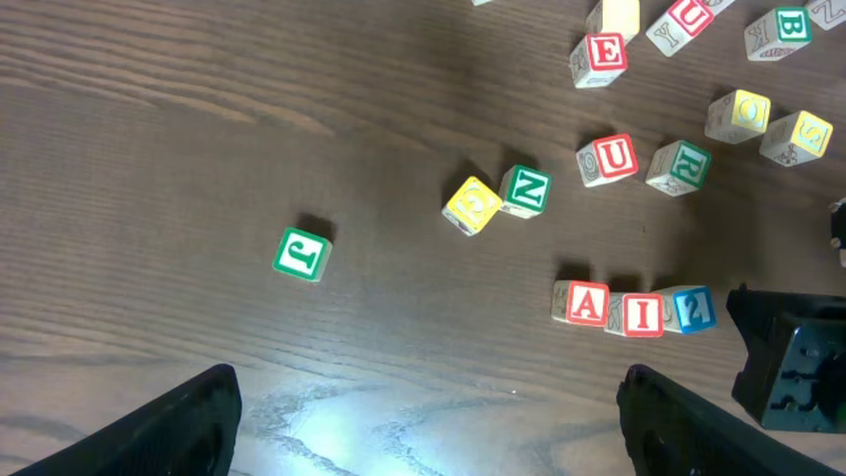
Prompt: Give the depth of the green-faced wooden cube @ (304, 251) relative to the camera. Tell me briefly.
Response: The depth is 29.1 centimetres.

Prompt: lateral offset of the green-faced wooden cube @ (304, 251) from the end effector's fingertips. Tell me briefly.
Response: Looks like 8.1 centimetres to the left.

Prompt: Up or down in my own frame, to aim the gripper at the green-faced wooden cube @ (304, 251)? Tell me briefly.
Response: Shift down.

